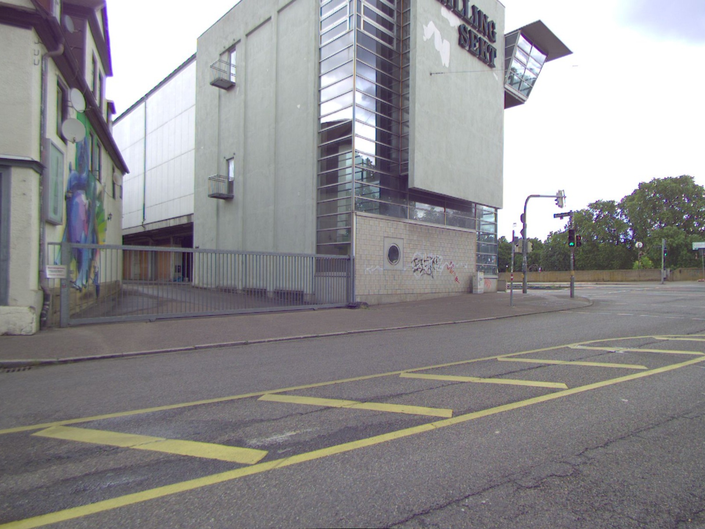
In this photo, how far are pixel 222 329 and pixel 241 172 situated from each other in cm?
1478

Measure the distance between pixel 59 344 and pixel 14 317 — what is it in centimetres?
184

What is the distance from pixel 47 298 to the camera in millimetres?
10660

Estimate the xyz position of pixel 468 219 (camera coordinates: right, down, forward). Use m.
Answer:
(6.42, -2.39, 23.86)

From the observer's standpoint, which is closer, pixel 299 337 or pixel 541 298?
pixel 299 337

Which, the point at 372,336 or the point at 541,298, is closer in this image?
the point at 372,336

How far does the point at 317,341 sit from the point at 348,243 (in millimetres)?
8816

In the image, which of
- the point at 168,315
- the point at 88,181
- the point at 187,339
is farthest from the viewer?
the point at 88,181

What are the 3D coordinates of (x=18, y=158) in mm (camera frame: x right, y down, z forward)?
(-7220, -2190, 9454)

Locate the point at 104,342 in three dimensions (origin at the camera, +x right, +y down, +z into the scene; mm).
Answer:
(-4929, 1495, 8640)

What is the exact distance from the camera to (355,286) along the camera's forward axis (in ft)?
58.1

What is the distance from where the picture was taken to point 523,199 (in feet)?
86.5

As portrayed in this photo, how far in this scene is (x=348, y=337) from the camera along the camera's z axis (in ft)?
31.4

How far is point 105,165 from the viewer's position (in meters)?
19.8

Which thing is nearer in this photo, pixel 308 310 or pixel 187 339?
pixel 187 339

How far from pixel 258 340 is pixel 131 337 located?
2.65 metres

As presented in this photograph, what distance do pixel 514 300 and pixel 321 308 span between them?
820cm

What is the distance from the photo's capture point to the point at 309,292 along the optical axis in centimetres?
1903

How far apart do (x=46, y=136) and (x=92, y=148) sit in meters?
6.63

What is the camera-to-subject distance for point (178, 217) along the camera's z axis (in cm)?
3300

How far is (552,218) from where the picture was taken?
21.1 meters

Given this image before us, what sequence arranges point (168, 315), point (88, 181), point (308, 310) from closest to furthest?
point (168, 315) < point (308, 310) < point (88, 181)

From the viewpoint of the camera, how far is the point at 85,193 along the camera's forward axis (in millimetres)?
15322
